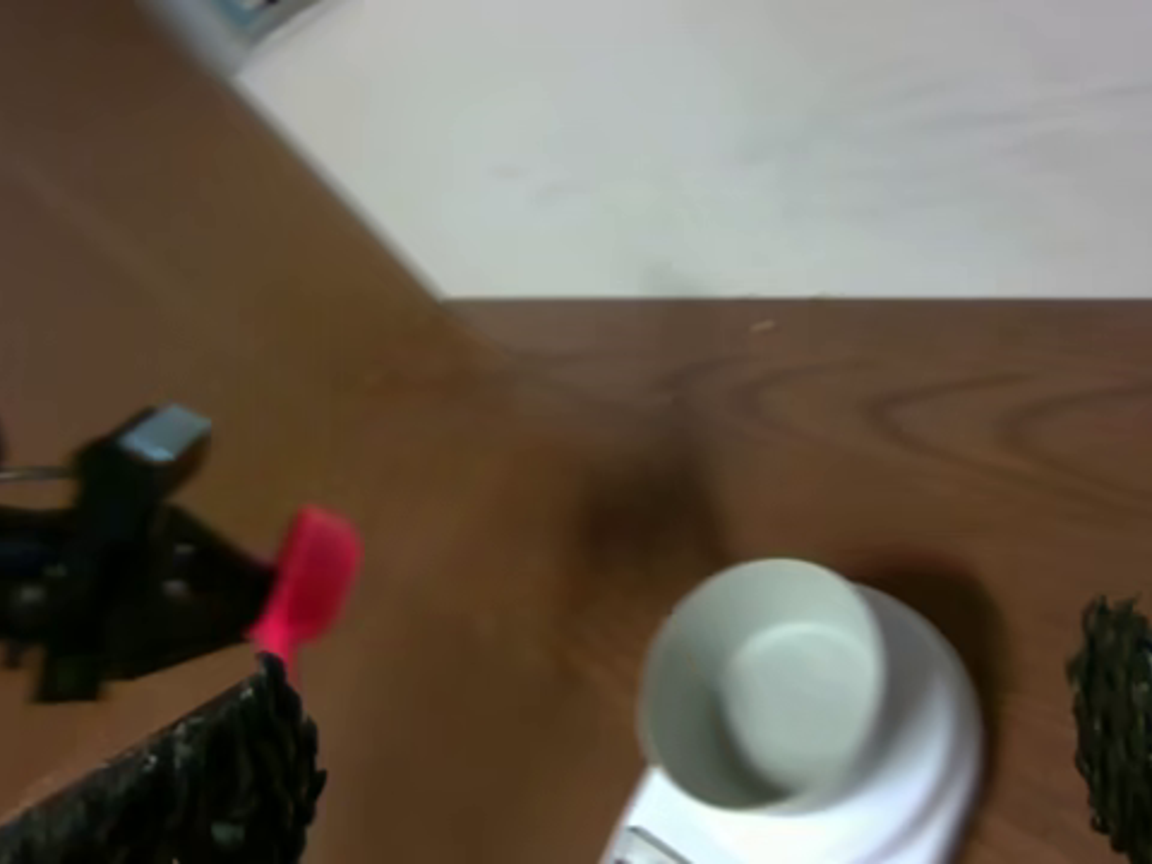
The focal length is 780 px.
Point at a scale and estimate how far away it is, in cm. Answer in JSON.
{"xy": [898, 819], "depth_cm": 32.8}
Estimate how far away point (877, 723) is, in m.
0.321
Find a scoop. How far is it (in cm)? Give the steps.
Location: (318, 555)
Endpoints: (277, 582), (341, 608)
Span in the image = √((341 - 277)² + (608 - 582)²) = 69 px
Physical span ≈ 3.2 cm
Depth = focal length × physical span / span in the image = 780 × 3.2 / 69 = 36.2 cm
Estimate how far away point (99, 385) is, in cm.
80.9
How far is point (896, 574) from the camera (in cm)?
44.3
